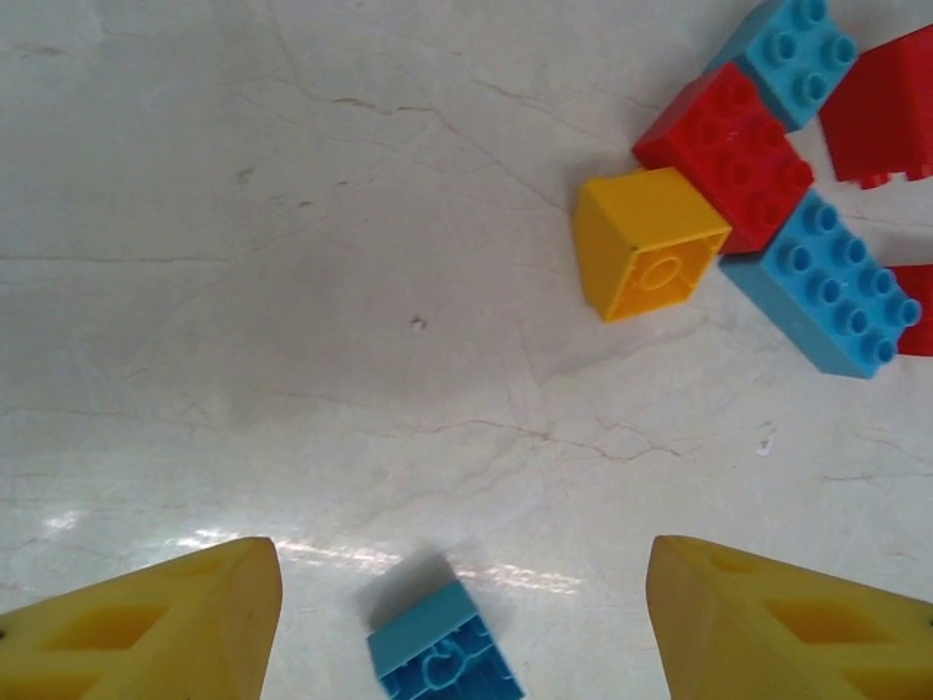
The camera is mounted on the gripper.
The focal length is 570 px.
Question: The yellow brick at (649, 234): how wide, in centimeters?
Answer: My estimate is 4.2 centimeters.

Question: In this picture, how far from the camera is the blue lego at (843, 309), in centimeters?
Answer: The blue lego at (843, 309) sits about 18.5 centimeters away.

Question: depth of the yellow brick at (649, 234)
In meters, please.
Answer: The depth is 0.153 meters.

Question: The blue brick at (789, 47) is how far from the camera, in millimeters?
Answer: Looks like 171 millimeters.

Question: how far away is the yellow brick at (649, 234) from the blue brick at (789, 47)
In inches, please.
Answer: ~3.1 inches

